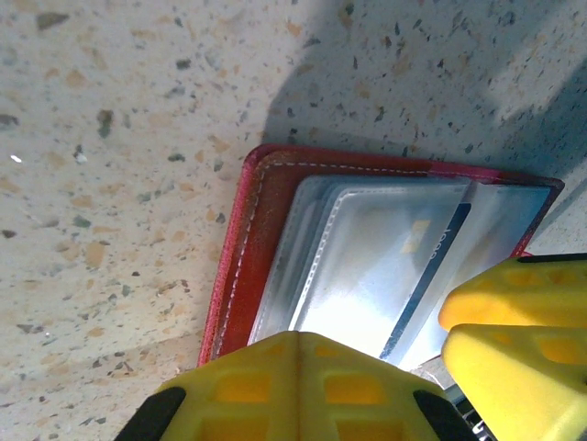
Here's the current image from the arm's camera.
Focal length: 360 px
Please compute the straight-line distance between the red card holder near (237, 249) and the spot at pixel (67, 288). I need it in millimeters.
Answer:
33
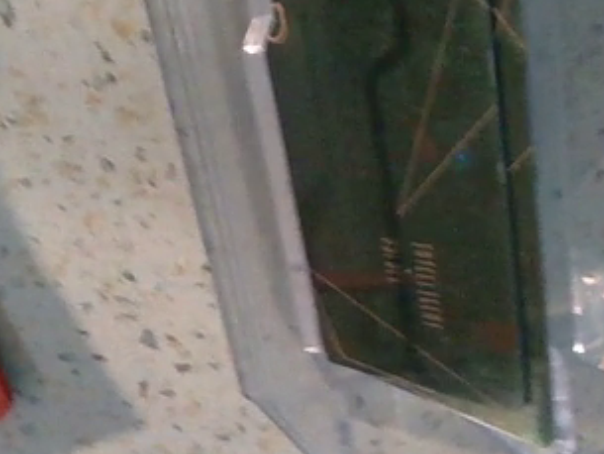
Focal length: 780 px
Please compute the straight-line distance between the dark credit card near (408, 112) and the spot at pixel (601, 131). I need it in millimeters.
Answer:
62
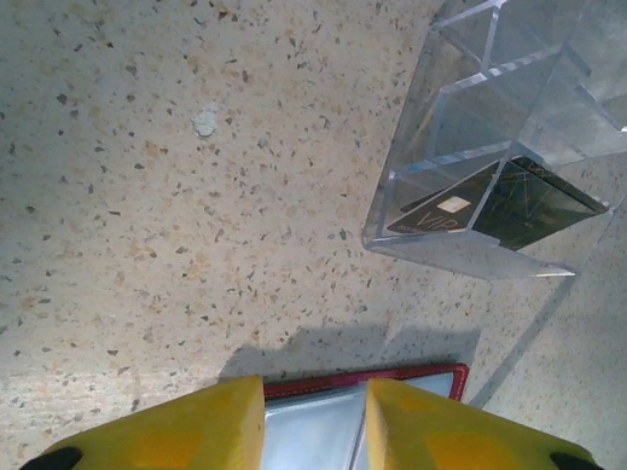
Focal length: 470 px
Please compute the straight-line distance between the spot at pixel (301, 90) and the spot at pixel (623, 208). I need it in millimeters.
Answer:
308
